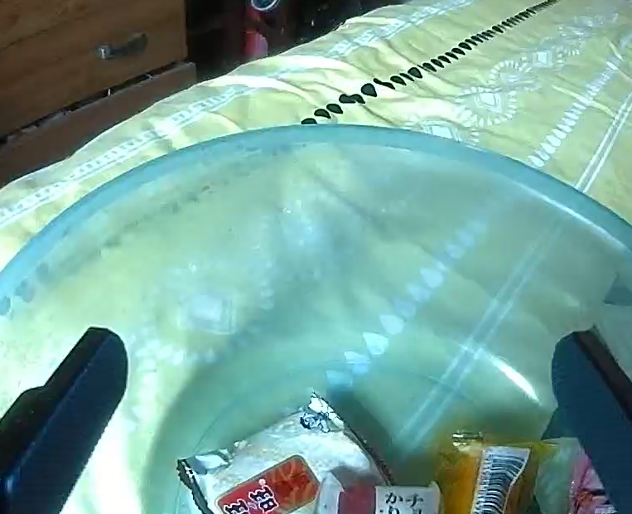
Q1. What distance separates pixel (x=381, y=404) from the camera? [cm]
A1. Somewhere near 28.4 centimetres.

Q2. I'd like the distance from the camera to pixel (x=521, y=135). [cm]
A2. The depth is 48.6 centimetres.

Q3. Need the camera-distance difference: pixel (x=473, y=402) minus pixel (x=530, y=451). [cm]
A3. Approximately 6.1 centimetres.

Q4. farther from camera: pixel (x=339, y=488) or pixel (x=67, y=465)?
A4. Farther: pixel (x=339, y=488)

